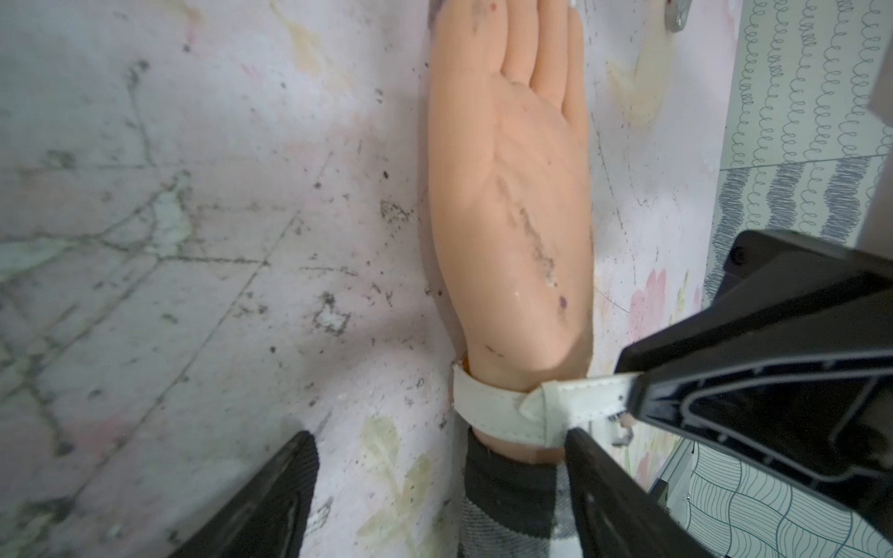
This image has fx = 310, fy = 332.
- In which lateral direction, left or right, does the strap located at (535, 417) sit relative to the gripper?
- Right
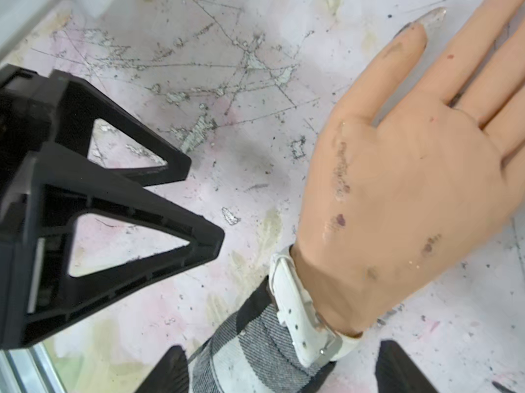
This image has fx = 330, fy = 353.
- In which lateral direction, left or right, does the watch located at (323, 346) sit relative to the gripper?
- Right
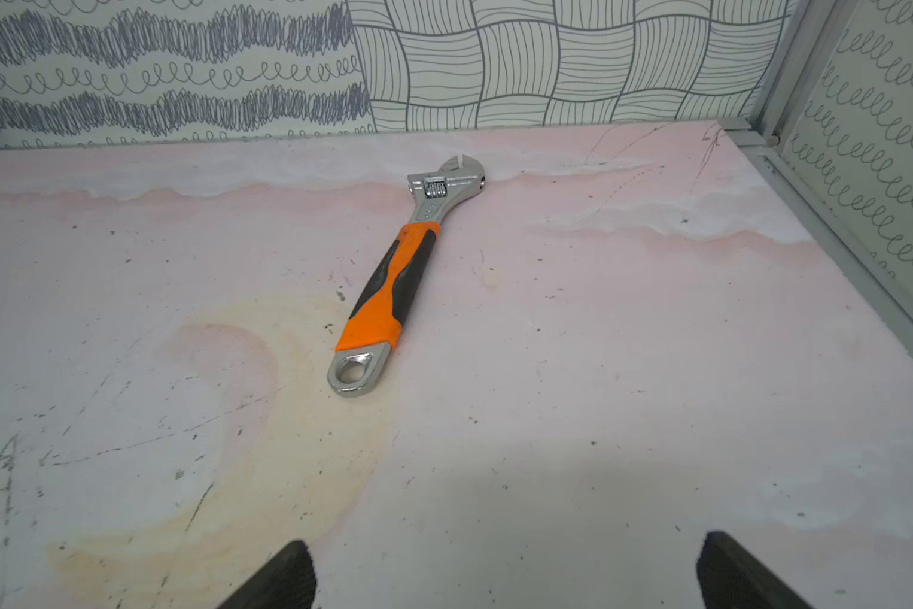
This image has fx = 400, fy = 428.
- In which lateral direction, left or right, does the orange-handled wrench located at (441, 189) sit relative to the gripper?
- Left
